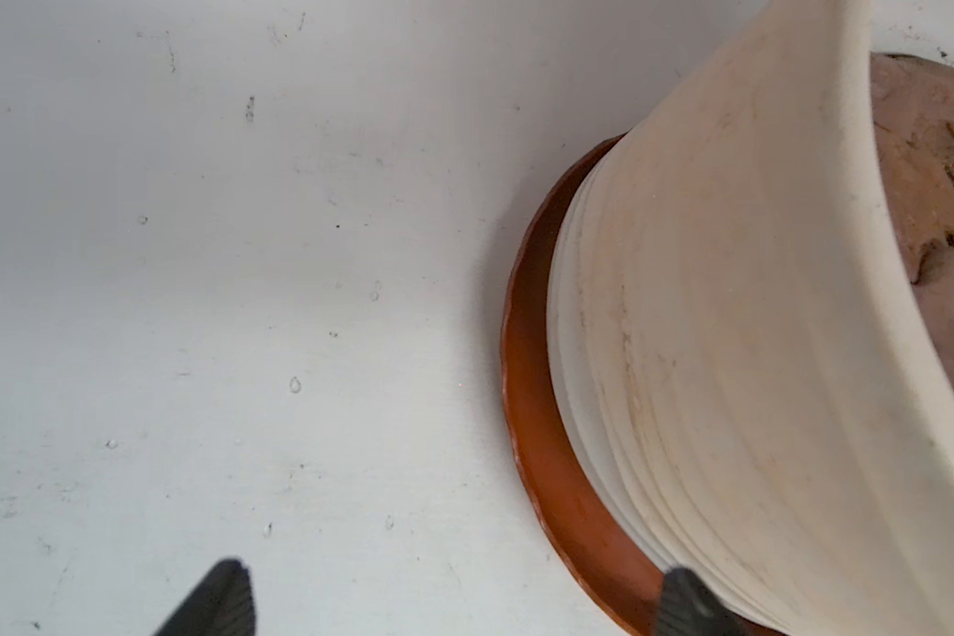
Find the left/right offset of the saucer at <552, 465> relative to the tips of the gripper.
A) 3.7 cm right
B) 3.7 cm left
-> A
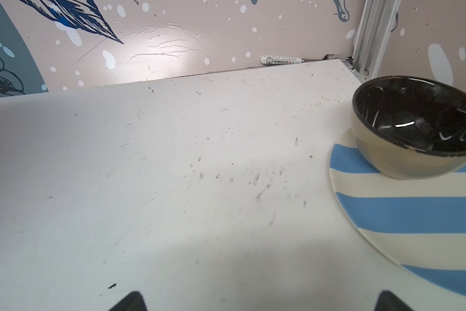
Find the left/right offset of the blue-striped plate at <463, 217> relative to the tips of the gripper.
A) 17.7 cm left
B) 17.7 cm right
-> B
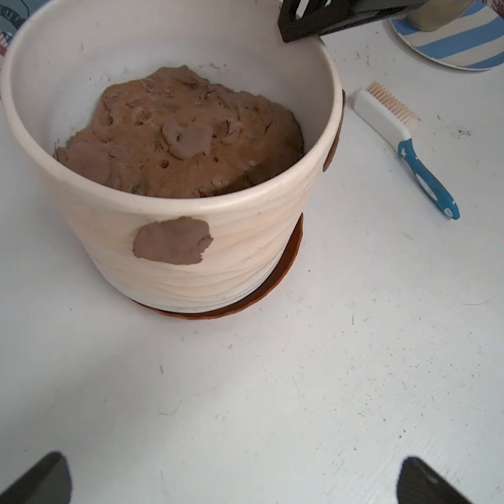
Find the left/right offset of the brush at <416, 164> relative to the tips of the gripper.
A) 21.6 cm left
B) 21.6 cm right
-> B
